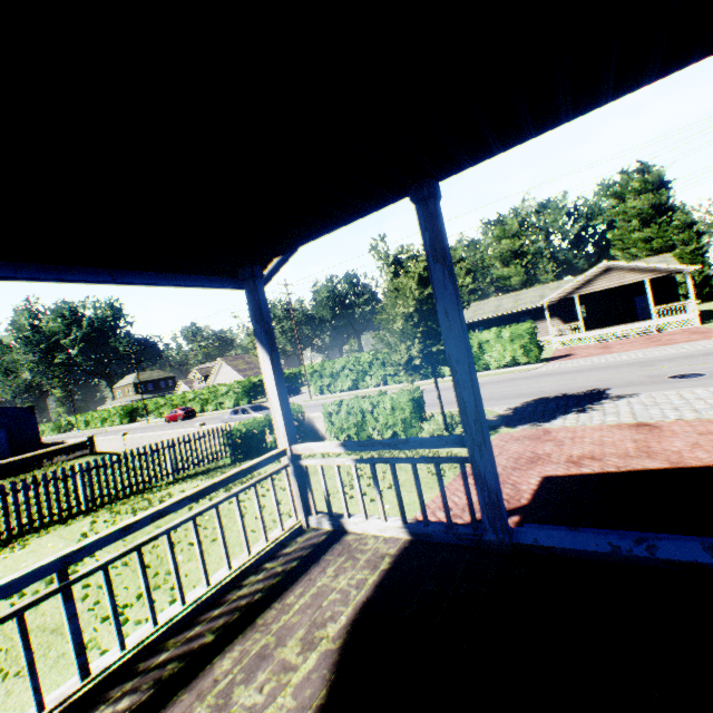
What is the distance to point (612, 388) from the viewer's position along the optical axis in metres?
14.3

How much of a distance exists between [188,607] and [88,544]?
1152 mm

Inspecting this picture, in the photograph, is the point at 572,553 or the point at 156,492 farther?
the point at 156,492

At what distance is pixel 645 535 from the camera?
10.2 ft

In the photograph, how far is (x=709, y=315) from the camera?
33375 millimetres

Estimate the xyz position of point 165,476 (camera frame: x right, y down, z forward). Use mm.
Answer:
(-6528, 4092, 12180)

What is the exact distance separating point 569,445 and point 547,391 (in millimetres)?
8089

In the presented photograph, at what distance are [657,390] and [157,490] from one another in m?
16.7

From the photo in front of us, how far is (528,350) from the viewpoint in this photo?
2570cm

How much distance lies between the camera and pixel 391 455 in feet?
34.8

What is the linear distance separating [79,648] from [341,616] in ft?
6.45

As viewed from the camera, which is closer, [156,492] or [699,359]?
[156,492]

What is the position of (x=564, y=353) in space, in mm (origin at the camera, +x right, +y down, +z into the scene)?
(16710, -224, 28672)

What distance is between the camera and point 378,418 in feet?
44.5

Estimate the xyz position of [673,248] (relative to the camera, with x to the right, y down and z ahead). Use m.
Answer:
(55.59, -18.86, 62.53)

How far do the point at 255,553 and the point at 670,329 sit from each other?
3651 cm

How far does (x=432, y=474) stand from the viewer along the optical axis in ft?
27.2

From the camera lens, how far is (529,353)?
2553 cm

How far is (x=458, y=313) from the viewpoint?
3273 mm

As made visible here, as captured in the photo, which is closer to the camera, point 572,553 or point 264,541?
point 572,553

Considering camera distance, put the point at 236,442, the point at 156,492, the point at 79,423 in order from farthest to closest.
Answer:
the point at 79,423
the point at 236,442
the point at 156,492

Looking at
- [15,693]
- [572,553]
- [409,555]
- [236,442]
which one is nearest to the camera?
[572,553]

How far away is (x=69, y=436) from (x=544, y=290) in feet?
262
